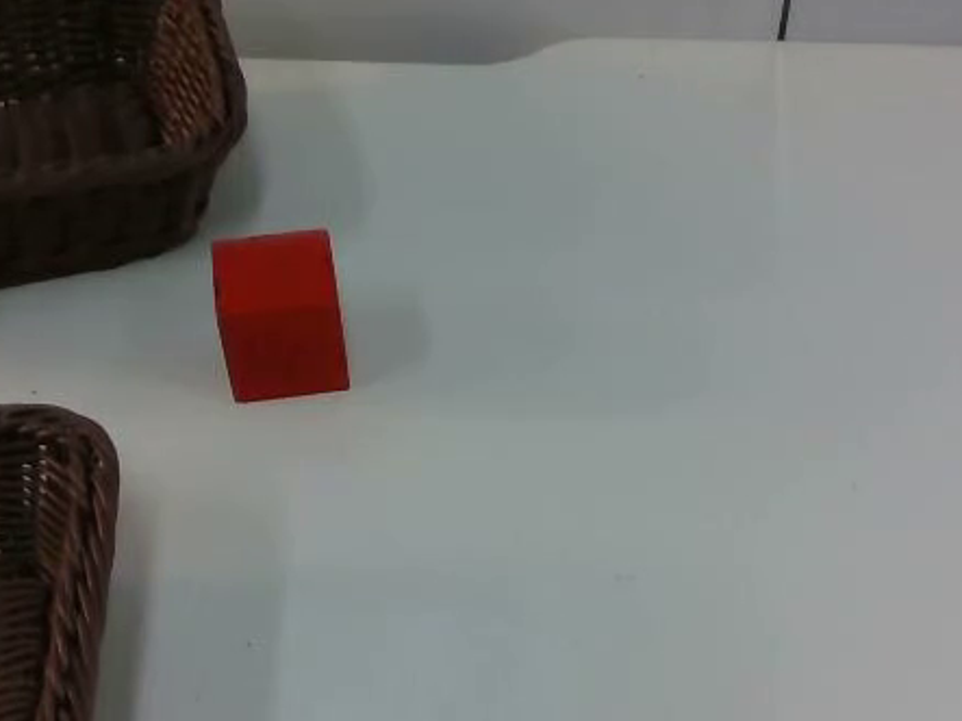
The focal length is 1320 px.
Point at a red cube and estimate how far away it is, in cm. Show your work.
Location: (279, 313)
Edges: (269, 236), (289, 395)
Span in the image = √((289 − 269)² + (395 − 236)²) = 160 px
True span ≈ 6.6 cm
Distance from the camera = focal length × true span ÷ span in the image = 1320 × 6.6 ÷ 160 = 54.5 cm
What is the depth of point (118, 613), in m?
0.489
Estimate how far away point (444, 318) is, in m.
0.587
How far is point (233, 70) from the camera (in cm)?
59.6
